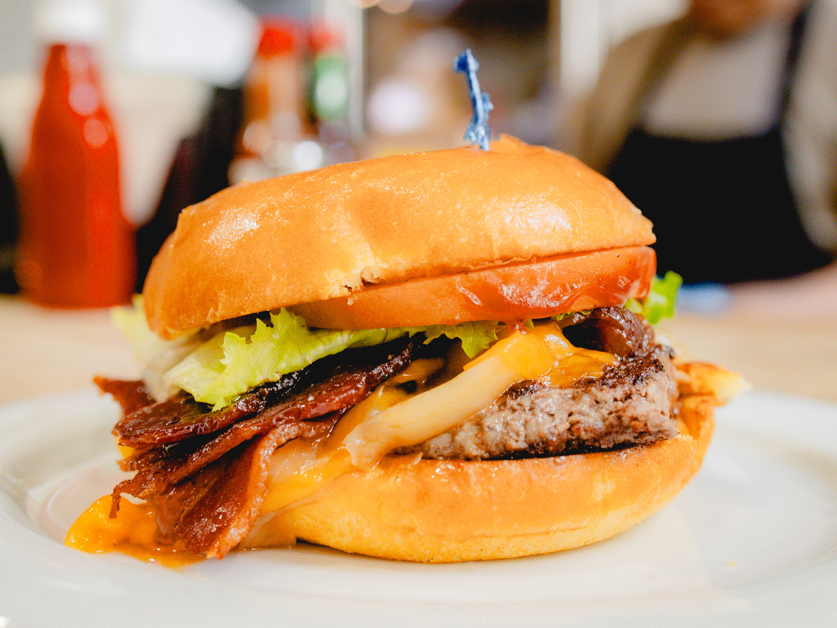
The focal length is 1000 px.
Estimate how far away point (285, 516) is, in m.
0.217
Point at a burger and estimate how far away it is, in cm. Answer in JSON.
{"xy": [402, 367], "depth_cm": 22.0}
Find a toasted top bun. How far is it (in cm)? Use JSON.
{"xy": [381, 229], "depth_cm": 21.0}
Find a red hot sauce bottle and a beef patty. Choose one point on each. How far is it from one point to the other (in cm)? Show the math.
Red hot sauce bottle: at (74, 194), depth ~ 48.7 cm
Beef patty: at (570, 415), depth ~ 21.3 cm
Offset in the image plane ~ 21.6 cm
Depth offset = 48.7 - 21.3 = 27.4 cm
Straight-line distance = sqrt(offset in the image plane**2 + depth offset**2) = sqrt(21.6**2 + 27.4**2) = 34.9 cm
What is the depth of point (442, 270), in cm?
20.8
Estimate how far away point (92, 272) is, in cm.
51.2
